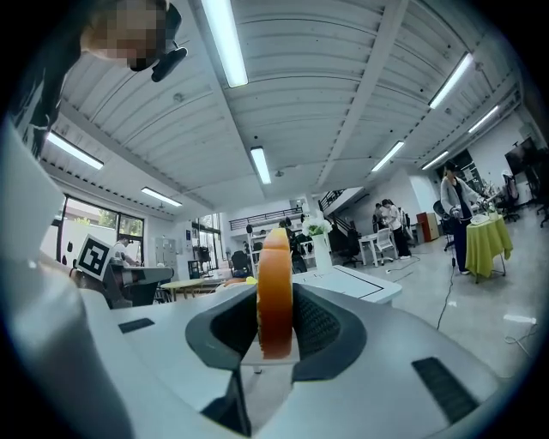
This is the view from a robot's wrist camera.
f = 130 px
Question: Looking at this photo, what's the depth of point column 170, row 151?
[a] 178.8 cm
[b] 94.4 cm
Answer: [a] 178.8 cm

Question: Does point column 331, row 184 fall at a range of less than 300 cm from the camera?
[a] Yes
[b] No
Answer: [b] No

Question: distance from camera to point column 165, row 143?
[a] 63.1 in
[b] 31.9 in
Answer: [a] 63.1 in

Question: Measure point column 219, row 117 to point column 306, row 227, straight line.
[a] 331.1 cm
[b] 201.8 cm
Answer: [b] 201.8 cm

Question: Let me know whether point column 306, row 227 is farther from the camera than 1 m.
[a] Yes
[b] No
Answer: [b] No

